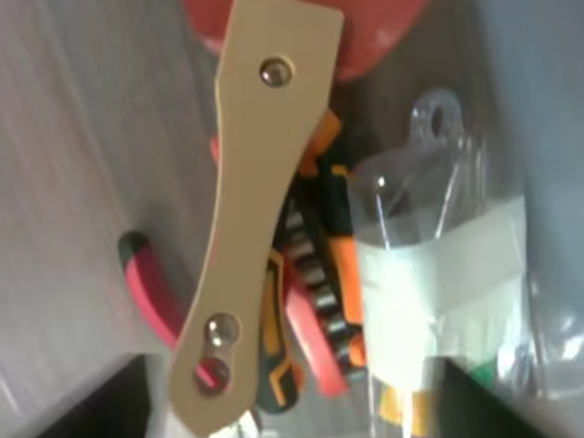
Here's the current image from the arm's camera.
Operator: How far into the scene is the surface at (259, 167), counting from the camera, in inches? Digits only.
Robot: 5.5
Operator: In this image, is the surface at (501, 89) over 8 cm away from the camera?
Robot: Yes
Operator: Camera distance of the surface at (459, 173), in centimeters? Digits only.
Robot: 16.2
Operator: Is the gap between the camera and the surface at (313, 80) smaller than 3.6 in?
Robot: No
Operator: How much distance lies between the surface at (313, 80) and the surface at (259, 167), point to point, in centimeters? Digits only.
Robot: 3.1
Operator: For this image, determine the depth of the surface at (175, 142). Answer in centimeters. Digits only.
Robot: 19.9
